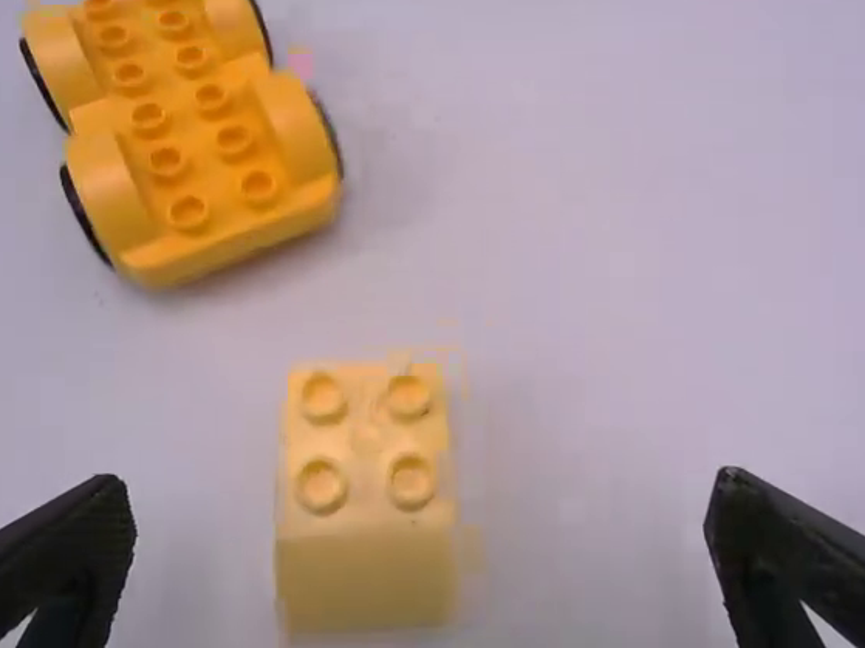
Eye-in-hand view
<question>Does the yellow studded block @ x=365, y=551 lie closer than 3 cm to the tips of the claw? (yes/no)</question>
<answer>Yes</answer>
